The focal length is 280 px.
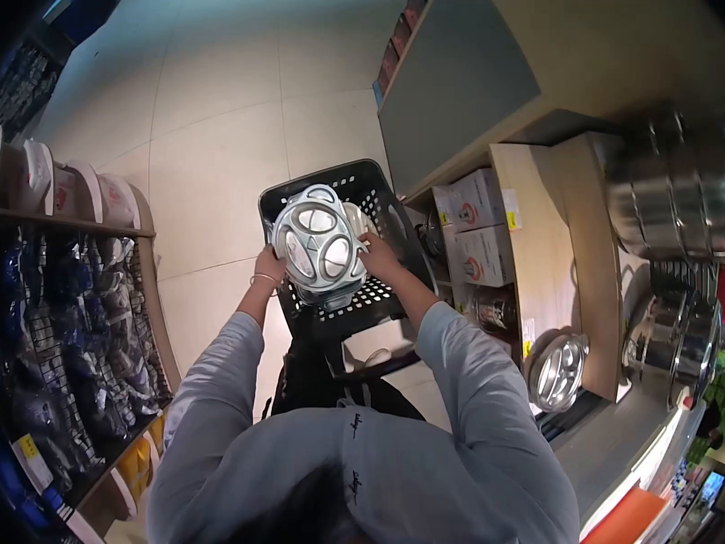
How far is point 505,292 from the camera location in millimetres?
762

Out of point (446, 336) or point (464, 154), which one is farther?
point (464, 154)

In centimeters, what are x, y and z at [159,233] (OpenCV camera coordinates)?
(-106.3, -20.2, 116.9)

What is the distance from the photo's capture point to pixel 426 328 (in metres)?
0.39

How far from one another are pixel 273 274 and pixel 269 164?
3.201 ft

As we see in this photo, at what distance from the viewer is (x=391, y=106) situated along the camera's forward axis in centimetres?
106.7

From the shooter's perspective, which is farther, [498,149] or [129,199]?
[129,199]

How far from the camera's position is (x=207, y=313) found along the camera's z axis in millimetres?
1236

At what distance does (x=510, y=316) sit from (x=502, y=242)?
0.22m

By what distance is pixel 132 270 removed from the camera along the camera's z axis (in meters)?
0.99

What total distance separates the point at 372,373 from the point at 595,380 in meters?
0.68

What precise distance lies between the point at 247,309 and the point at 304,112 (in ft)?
3.96

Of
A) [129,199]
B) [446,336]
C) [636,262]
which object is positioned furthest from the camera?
[129,199]

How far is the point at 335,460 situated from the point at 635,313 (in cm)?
75.5

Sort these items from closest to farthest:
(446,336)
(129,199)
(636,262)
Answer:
(446,336) → (636,262) → (129,199)

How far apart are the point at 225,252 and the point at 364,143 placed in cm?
84.7

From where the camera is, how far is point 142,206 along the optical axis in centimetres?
109.1

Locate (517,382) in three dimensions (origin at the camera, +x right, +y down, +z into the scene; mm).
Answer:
(198, 142, 299)

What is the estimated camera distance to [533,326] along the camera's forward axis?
0.57m

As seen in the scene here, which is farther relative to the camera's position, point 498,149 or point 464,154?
point 464,154

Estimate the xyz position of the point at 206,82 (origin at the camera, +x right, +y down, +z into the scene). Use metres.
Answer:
(-0.939, -1.119, 1.185)

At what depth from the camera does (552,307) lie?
0.58 meters

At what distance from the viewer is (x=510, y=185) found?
1.769 feet
